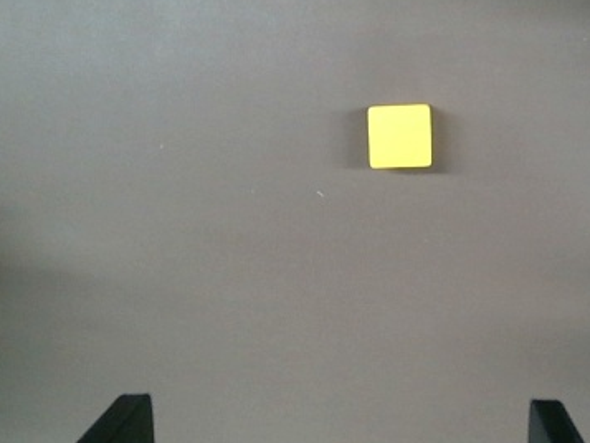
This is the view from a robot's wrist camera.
Is the block at pixel x=400, y=138's width under 2.4 cm?
no
Along the viewing direction, how far away is the block at pixel x=400, y=138?
51 cm
